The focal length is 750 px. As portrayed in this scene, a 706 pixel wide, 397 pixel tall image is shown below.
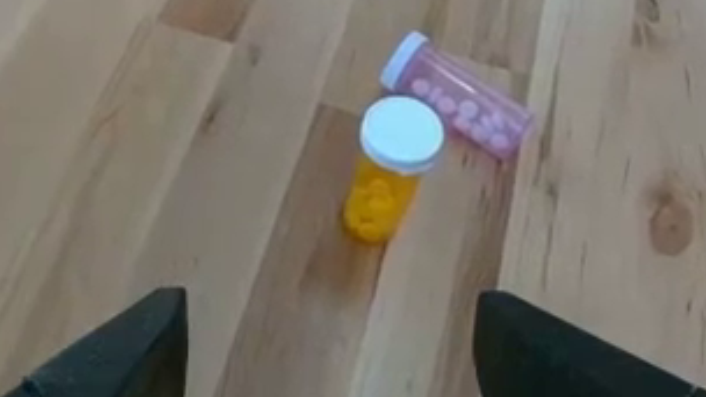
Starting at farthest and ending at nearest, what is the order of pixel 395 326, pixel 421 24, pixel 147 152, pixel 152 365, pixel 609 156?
1. pixel 421 24
2. pixel 609 156
3. pixel 147 152
4. pixel 395 326
5. pixel 152 365

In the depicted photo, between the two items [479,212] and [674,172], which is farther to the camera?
[674,172]

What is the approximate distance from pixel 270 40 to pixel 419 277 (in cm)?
13.1

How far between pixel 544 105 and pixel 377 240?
0.362ft

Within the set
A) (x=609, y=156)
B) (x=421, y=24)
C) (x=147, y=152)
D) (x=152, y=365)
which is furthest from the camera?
(x=421, y=24)

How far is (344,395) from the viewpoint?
0.873 ft

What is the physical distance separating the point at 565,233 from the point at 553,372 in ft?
0.786

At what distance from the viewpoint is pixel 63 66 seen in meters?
0.319

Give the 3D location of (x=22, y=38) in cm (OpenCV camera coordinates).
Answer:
(-14.8, -7.2, 32.2)

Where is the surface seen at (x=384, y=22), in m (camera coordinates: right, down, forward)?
(0.014, -0.084, 0.362)

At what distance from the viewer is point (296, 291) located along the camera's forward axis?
0.930ft

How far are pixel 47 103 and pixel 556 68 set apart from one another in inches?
9.12

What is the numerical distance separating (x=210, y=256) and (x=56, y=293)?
5.8 centimetres

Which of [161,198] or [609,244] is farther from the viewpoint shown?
[609,244]

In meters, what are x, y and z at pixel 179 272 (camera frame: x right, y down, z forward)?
(-0.065, 0.028, 0.279)

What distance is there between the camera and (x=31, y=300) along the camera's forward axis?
0.263m

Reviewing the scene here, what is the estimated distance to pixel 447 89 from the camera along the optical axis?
1.082ft

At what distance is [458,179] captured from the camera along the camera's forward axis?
1.056 feet

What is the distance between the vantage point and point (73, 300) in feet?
0.872

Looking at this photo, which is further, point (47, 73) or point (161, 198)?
point (47, 73)

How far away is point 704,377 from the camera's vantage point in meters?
0.293

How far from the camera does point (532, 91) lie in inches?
13.95

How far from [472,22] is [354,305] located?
6.41 inches
